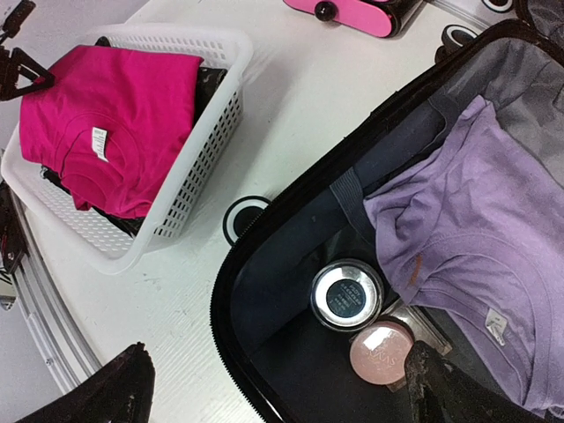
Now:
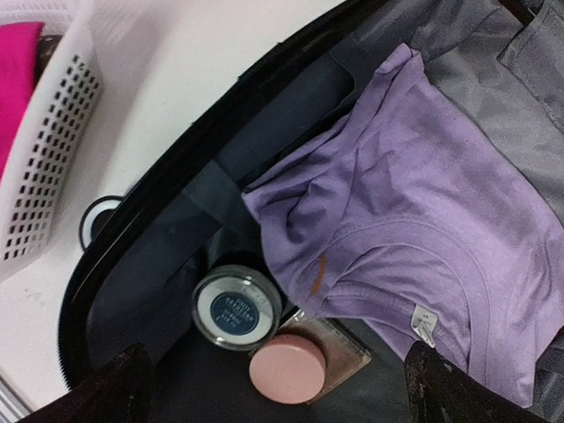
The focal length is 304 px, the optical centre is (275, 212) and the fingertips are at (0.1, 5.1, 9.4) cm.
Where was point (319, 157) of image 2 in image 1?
[419, 178]
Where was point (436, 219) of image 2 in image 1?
[507, 235]
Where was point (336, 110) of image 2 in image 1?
[432, 144]
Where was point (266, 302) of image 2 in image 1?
[373, 289]
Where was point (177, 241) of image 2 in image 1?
[315, 229]
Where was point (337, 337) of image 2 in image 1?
[426, 326]
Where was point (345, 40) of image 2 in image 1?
[439, 91]
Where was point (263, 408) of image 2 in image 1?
[355, 386]
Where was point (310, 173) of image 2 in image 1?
[413, 188]
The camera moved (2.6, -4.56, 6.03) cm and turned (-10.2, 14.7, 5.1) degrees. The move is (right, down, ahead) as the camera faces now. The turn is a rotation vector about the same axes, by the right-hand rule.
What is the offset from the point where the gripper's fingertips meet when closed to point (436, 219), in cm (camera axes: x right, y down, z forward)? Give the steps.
Same point in image 1: (507, 235)
Lens distortion: large, but it has little effect on this depth
Corrected for the turn = (507, 235) rotated by (10.2, -14.7, -5.1) degrees = (402, 166)
Disparity in y = 166 − 219 = -53 px
Pixels from centre = 166 − 212 = -46 px
Depth = (focal length × move down − pixels from centre × move ahead) / disparity = (304 × (-4.56) − (-46) × 6.03) / (-53) = (-1386.24 − (-277.38)) / (-53) = -1108.86 / (-53) = 20.9 cm
Right of the camera ≈ 12.2 cm
Down from the camera ≈ 0.6 cm
From the fingertips = (right, down, depth) − fingertips = (12.2, 0.6, 20.9) − (0.1, 5.1, 9.4) = (12.1, -4.5, 11.5) cm
Between the fingers? no
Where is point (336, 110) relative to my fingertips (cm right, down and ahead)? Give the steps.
Same point in image 1: (432, 144)
Lens distortion: too large to triangulate
Depth ≈ 18.6 cm
Right of the camera ≈ 3.9 cm
Down from the camera ≈ -6.6 cm
From the fingertips = (right, down, depth) − fingertips = (3.9, -6.6, 18.6) − (0.1, 5.1, 9.4) = (3.8, -11.7, 9.2) cm
Between the fingers? no
